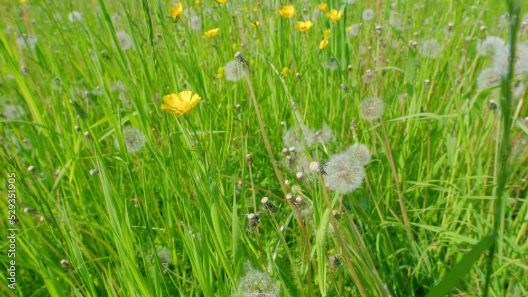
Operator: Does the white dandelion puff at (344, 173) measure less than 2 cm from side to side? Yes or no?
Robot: No.
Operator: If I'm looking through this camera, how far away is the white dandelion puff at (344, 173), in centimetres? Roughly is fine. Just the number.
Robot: 40
